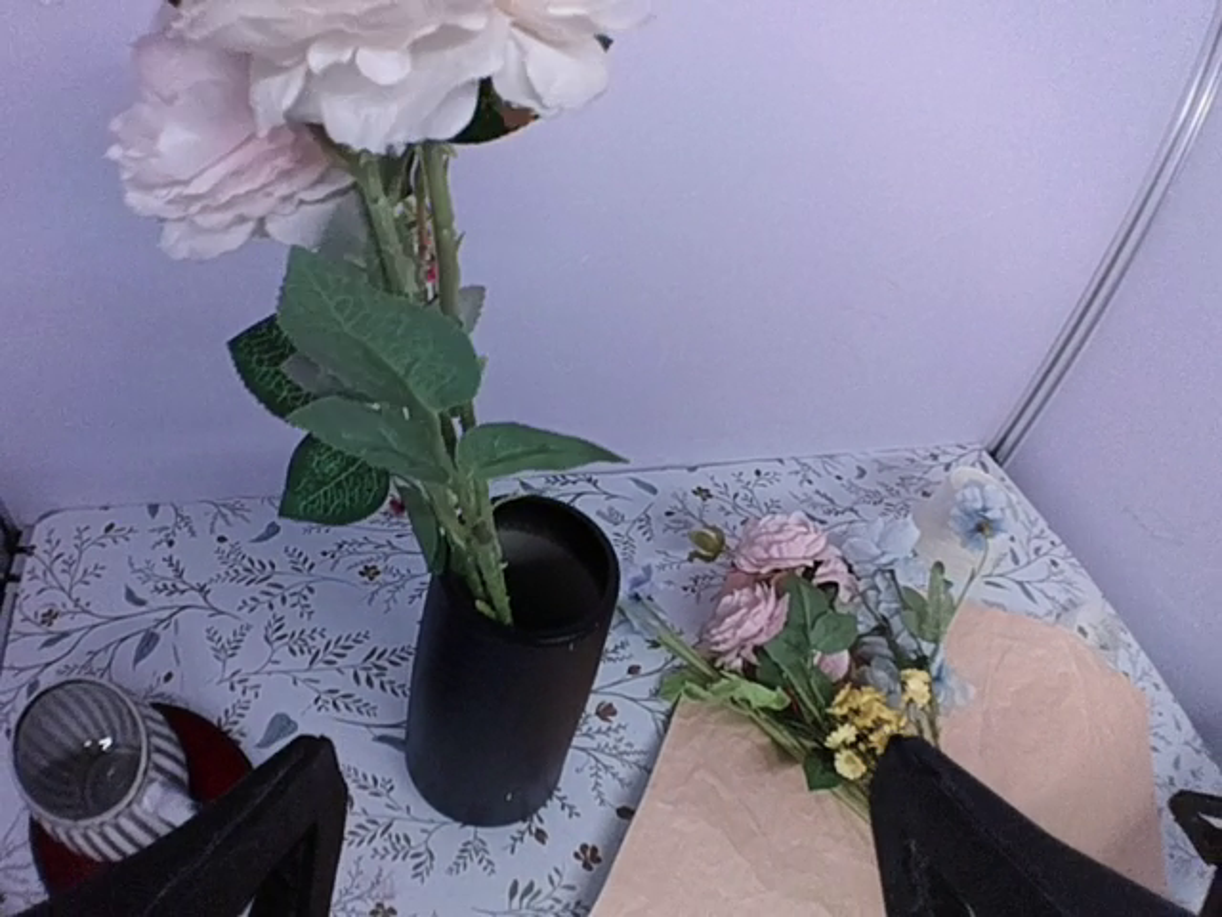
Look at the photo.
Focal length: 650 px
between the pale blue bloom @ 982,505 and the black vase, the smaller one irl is the pale blue bloom.
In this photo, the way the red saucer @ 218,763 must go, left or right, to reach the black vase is right.
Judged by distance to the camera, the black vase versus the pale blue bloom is closer.
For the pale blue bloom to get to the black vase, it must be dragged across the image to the left.
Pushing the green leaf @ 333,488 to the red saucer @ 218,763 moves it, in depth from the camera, farther
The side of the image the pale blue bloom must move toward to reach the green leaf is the left.
